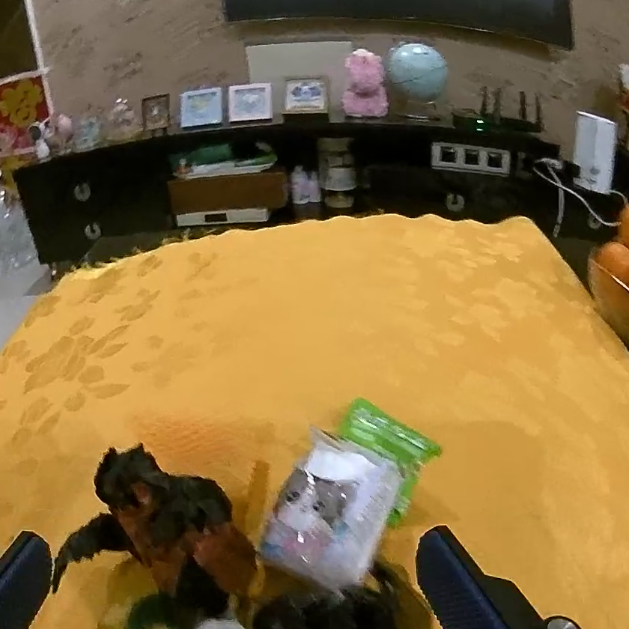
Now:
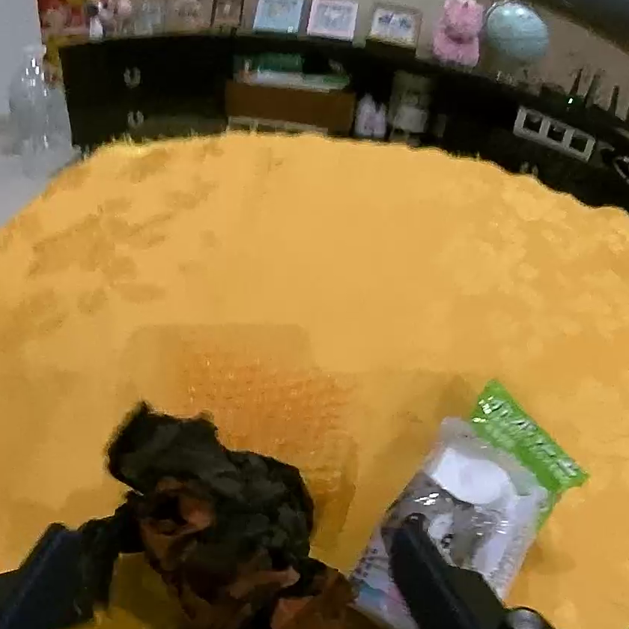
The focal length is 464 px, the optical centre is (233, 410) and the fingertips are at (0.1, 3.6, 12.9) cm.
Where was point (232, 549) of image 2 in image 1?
[170, 522]
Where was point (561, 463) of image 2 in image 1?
[412, 441]
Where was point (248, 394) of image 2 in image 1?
[193, 446]
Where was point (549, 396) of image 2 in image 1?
[432, 395]
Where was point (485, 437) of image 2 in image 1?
[348, 437]
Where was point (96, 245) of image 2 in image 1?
[72, 360]
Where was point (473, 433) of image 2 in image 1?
[337, 436]
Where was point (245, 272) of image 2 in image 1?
[183, 361]
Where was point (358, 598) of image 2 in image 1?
[263, 553]
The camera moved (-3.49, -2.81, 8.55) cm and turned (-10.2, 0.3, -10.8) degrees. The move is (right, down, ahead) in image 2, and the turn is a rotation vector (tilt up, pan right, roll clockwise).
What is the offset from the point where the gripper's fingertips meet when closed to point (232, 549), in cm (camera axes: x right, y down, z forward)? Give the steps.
Same point in image 1: (170, 522)
Lens distortion: small
Corrected for the turn = (170, 522) rotated by (10.2, -0.3, 10.8) degrees = (157, 424)
Disparity in y = 424 - 549 = -125 px
Pixels from centre = 424 - 410 = 14 px
Depth = (focal length * move down - pixels from centre * move ahead) / disparity = (464 * (-2.81) - 14 * 8.55) / (-125) = (-1303.84 - 119.7) / (-125) = -1423.54 / (-125) = 11.4 cm
Right of the camera = (x - centre x) * depth / focal length = (232 - 233) * 11.4 / 464 = 0.0 cm
Down from the camera = (y - centre y) * depth / focal length = (549 - 410) * 11.4 / 464 = 3.4 cm
Offset = (right, down, depth) - fingertips = (0.0, 3.4, 11.4) - (0.1, 3.6, 12.9) = (-0.1, -0.2, -1.5) cm
Would the fingertips close on that exact spot? yes
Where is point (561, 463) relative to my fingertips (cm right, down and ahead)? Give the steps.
Same point in image 1: (412, 441)
Lens distortion: too large to triangulate
Estimated depth: about 14.9 cm
Right of the camera: about 12.9 cm
Down from the camera: about 2.1 cm
Offset = (right, down, depth) - fingertips = (12.9, 2.1, 14.9) - (0.1, 3.6, 12.9) = (12.8, -1.5, 2.0) cm
Would the fingertips close on that exact spot? no
